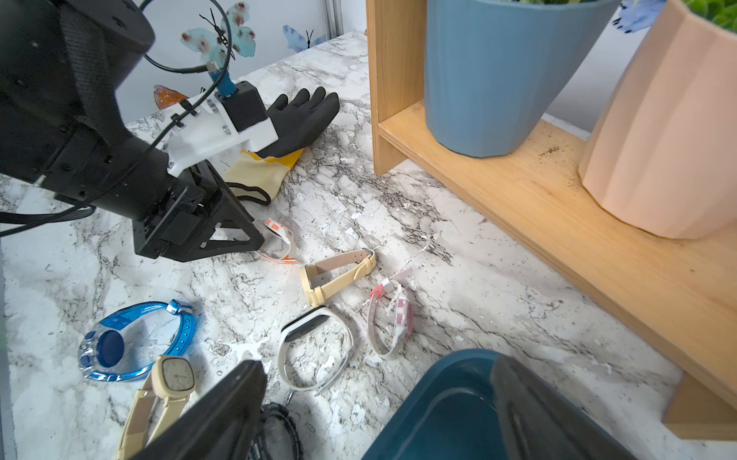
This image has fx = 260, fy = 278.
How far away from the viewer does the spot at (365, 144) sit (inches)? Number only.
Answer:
15.6
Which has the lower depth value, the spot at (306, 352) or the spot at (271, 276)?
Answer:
spot at (306, 352)
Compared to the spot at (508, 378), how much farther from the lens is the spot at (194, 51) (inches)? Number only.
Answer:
16.9
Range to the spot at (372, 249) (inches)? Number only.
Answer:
11.6
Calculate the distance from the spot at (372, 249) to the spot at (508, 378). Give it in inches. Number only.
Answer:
8.6
